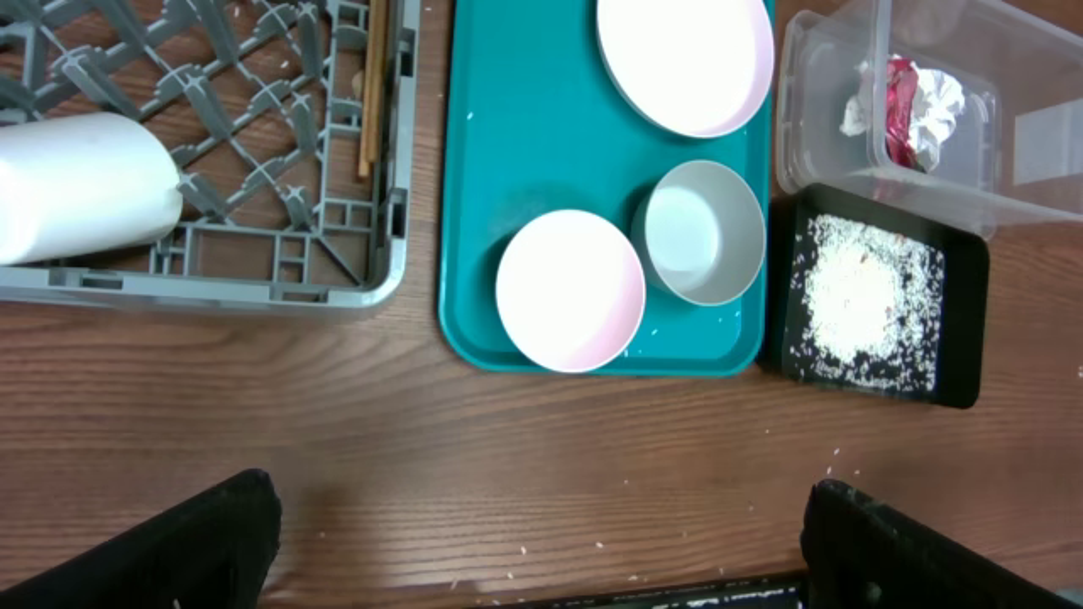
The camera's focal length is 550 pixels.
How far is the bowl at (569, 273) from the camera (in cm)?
41.2
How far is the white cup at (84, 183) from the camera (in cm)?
28.5
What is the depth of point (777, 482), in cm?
53.1
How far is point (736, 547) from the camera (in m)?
0.513
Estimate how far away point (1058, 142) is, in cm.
59.0
